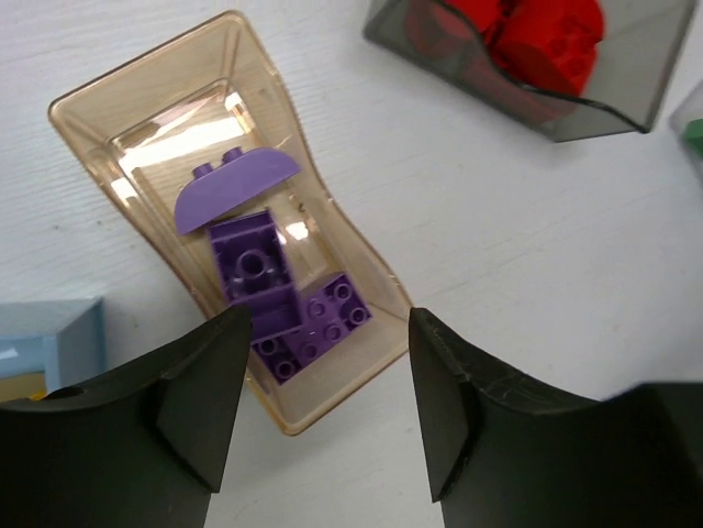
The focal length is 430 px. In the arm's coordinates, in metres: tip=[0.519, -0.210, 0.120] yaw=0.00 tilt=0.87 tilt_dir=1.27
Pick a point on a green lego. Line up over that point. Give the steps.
Green lego: pixel (692, 136)
Going straight down, the gripper lands at: (294, 297)
Offset right in the image ≈ 0.307 m
Offset up in the image ≈ 0.104 m
Image right, in the arm's axes = (cos(yaw), sin(yaw)) = (cos(0.00), sin(0.00)) = (1.000, 0.000)
Image up, in the arm's axes = (-sin(yaw), cos(yaw)) = (0.000, 1.000)
Move = offset right · image right + offset up · image up = 0.307 · (1.000, 0.000) + 0.104 · (0.000, 1.000) = (0.307, 0.104) m
Goal = tip + move = (0.519, -0.210) + (0.307, 0.104) = (0.826, -0.106) m
Distance to move = √(0.307² + 0.104²) = 0.324 m
Lined up before the move (within 0.02 m)? 0.324 ≥ 0.02, so no
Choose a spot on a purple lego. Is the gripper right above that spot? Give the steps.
Purple lego: pixel (245, 175)
Going straight down, the gripper lands at: (294, 297)
Offset right in the image ≈ -0.021 m
Offset up in the image ≈ 0.056 m
Image right, in the arm's axes = (cos(yaw), sin(yaw)) = (cos(0.00), sin(0.00)) = (1.000, 0.000)
Image up, in the arm's axes = (-sin(yaw), cos(yaw)) = (0.000, 1.000)
Move = offset right · image right + offset up · image up = -0.021 · (1.000, 0.000) + 0.056 · (0.000, 1.000) = (-0.021, 0.056) m
Goal = tip + move = (0.519, -0.210) + (-0.021, 0.056) = (0.498, -0.154) m
Distance to move = √((-0.021)² + 0.056²) = 0.060 m
Lined up (within 0.02 m)? 0.060 ≥ 0.02, so no
